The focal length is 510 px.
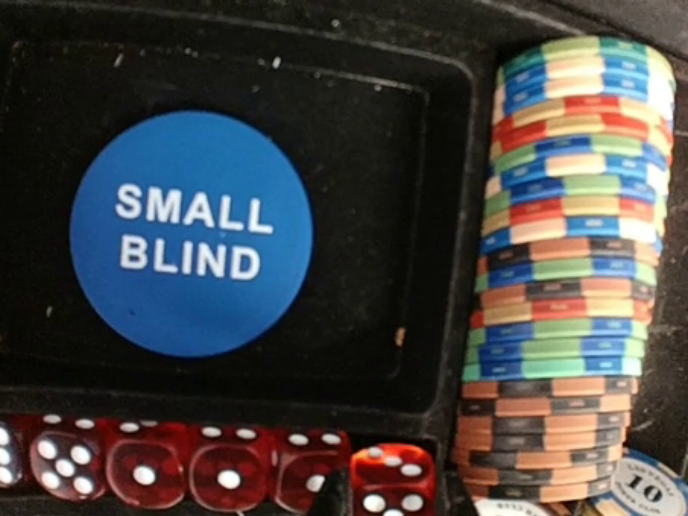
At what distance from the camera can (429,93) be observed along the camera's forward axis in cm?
10.5

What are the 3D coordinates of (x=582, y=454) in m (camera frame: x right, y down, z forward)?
(0.044, 0.038, 0.085)

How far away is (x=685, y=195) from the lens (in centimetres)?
12.4

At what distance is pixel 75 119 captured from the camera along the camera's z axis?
9.0cm

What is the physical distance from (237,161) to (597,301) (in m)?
0.071

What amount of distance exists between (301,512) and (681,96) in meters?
0.122

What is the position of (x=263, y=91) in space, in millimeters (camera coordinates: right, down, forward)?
(-17, -33, 99)

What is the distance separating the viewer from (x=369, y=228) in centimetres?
10.8

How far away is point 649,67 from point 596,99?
14 mm

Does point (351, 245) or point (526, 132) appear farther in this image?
point (351, 245)

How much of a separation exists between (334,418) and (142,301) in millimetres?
44

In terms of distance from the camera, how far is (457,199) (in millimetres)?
95

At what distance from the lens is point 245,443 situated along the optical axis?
94 millimetres

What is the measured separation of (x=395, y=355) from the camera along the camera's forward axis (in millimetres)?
113

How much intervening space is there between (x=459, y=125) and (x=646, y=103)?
0.119 feet

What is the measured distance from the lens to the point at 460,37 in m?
0.087

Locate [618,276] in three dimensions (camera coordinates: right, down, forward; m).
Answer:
(0.048, 0.004, 0.081)

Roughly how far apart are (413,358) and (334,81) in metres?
0.061

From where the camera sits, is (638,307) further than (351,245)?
No

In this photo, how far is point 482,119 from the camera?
92 mm
